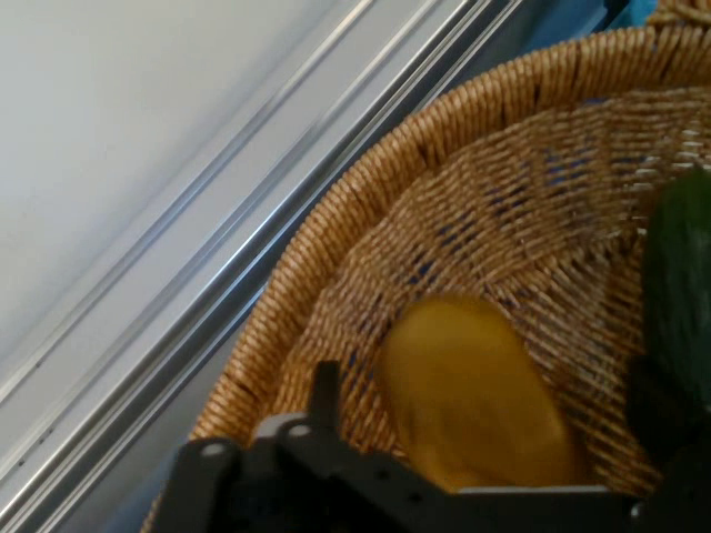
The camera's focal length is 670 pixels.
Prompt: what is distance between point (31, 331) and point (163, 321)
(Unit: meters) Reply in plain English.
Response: Taking depth into account, point (31, 331) and point (163, 321) are 0.076 m apart.

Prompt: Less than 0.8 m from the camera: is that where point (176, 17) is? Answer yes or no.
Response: yes

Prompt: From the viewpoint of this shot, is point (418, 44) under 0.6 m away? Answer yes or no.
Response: yes

